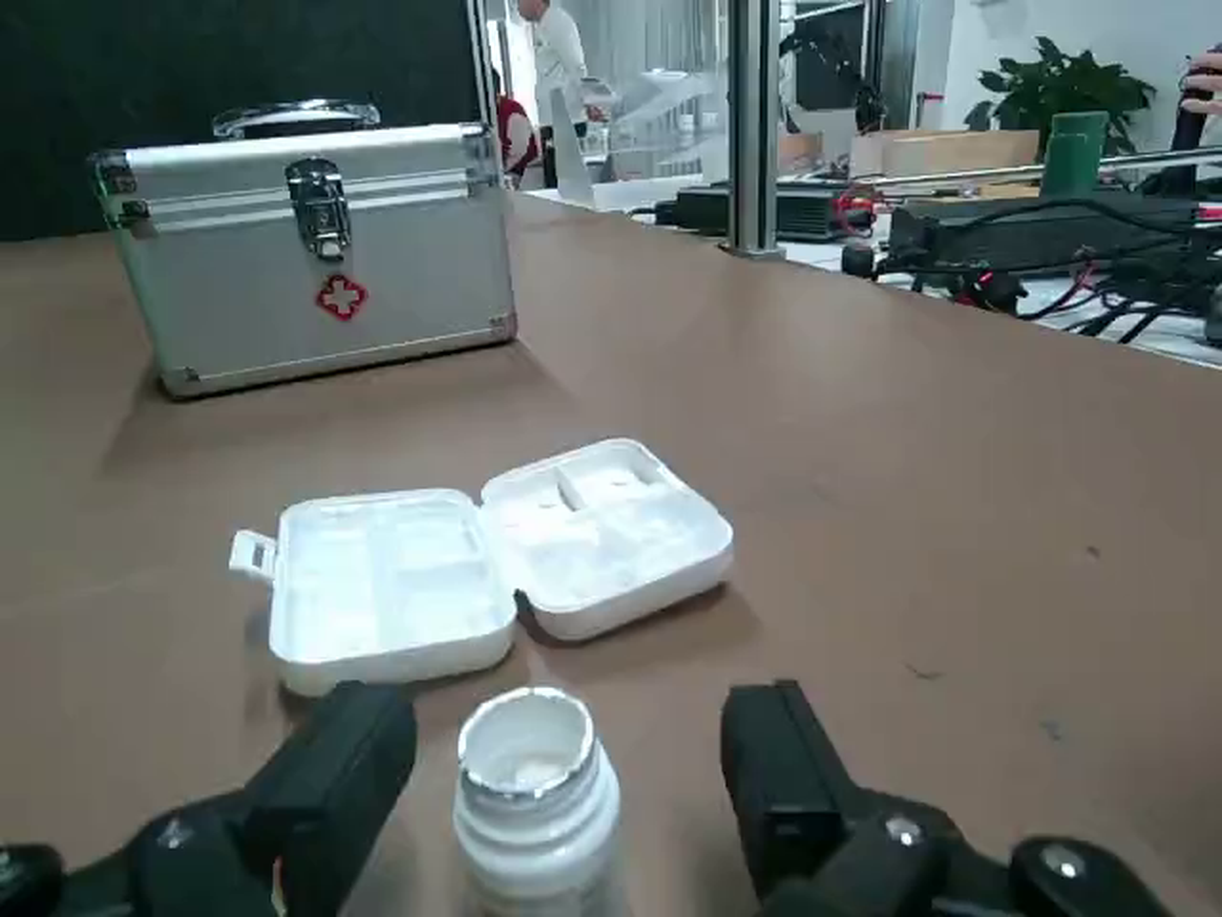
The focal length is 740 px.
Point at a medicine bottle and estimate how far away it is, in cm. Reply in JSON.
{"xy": [535, 820], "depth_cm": 13.1}
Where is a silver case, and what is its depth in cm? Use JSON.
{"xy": [316, 237], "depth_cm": 48.3}
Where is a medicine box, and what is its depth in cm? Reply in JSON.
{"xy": [501, 556], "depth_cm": 27.3}
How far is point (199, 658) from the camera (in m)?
0.25
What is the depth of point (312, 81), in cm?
151.9
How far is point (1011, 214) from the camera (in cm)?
64.2
